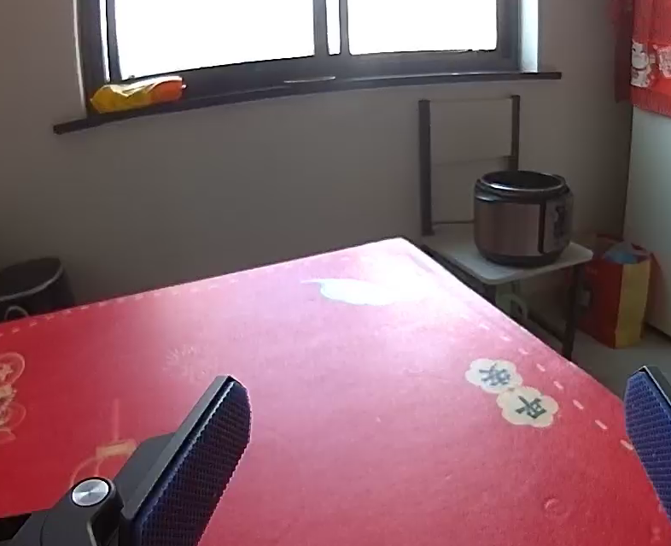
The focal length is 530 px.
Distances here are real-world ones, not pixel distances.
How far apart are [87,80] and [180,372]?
41.50 inches

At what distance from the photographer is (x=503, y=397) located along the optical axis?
1.440 ft

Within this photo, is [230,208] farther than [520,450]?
Yes

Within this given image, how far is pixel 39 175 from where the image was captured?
1232 mm

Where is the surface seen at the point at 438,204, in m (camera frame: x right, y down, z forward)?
(0.322, -0.215, 1.634)

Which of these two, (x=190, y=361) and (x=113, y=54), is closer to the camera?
(x=190, y=361)

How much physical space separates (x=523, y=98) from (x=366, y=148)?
577mm

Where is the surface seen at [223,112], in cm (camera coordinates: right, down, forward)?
(-30.7, -41.6, 133.4)

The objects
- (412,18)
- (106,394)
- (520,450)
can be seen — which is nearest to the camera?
(520,450)

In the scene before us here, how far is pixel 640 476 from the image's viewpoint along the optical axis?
32.3 centimetres

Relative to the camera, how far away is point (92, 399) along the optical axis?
0.494m

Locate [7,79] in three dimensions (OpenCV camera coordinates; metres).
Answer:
(-0.884, -0.475, 1.119)

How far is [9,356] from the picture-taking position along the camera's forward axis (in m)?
0.575

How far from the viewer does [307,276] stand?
714 mm

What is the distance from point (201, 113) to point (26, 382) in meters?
0.955

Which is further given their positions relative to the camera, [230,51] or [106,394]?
[230,51]

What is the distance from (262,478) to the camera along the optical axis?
0.387 meters

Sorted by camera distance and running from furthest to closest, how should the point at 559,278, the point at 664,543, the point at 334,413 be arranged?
1. the point at 559,278
2. the point at 334,413
3. the point at 664,543

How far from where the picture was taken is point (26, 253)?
1282mm

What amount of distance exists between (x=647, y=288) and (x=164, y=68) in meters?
1.777

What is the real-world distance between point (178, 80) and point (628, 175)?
165.7 centimetres

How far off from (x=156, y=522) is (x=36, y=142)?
1.413 metres

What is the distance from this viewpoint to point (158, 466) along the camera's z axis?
0.088m
